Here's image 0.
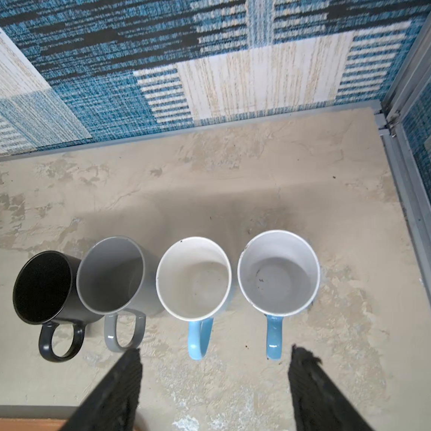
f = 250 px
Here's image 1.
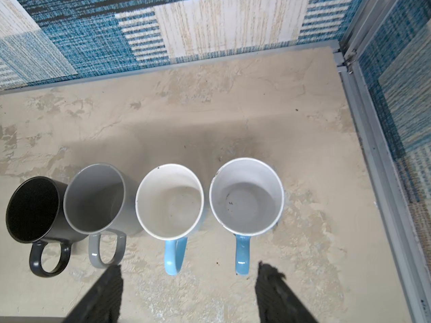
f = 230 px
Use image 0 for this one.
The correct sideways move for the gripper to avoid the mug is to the right.
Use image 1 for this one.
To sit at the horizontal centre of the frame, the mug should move right.
